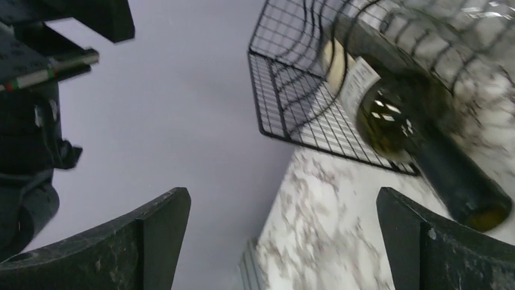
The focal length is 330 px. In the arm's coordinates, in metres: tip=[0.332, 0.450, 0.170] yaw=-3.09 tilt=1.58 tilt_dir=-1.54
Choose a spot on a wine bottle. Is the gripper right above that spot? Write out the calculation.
Wine bottle: pixel (384, 95)
Spot straight below the gripper: (506, 259)
Offset right in the picture ≈ 0.007 m, ignoring height (the point only appears left of the landing spot because of the viewpoint)
Offset up in the picture ≈ 0.109 m
Picture right, in the arm's axes = (cos(yaw), sin(yaw)) = (cos(-3.09), sin(-3.09)) = (-0.999, -0.052)
Picture up, in the arm's axes = (-sin(yaw), cos(yaw)) = (0.052, -0.999)
Move = offset right * picture right + offset up * picture up = 0.007 * (-0.999, -0.052) + 0.109 * (0.052, -0.999) = (-0.001, -0.109) m
Goal = tip + move = (0.332, 0.450) + (-0.001, -0.109) = (0.331, 0.341) m
Length of the move = sqrt((-0.001)^2 + (-0.109)^2) = 0.109 m
Lined up (within 0.02 m)? 0.109 >= 0.02, so no
